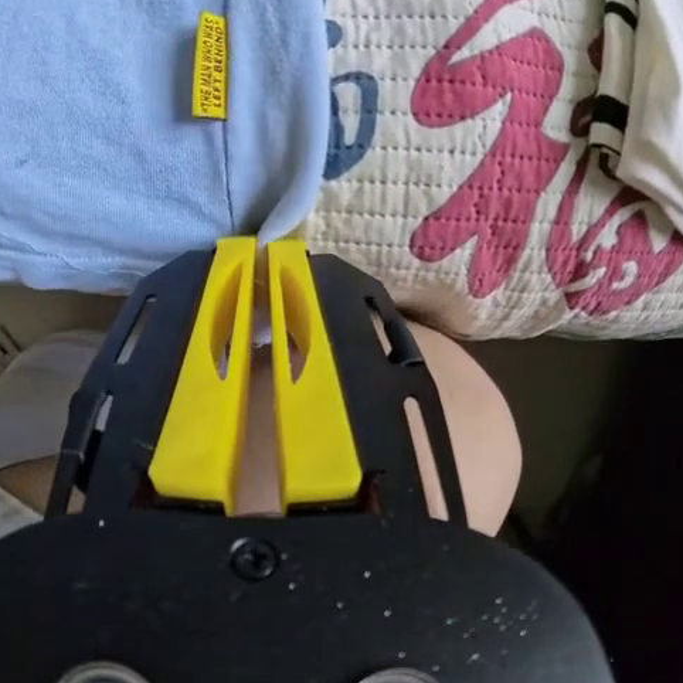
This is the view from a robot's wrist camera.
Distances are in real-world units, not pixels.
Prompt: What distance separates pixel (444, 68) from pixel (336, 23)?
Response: 1.9 inches

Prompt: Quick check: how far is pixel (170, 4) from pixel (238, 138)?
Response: 2.5 inches

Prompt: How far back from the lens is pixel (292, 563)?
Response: 2.0 inches

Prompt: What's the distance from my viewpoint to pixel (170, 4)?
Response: 4.2 inches

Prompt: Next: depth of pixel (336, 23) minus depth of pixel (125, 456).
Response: 2.5 inches

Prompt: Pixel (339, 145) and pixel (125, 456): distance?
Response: 5.1 inches

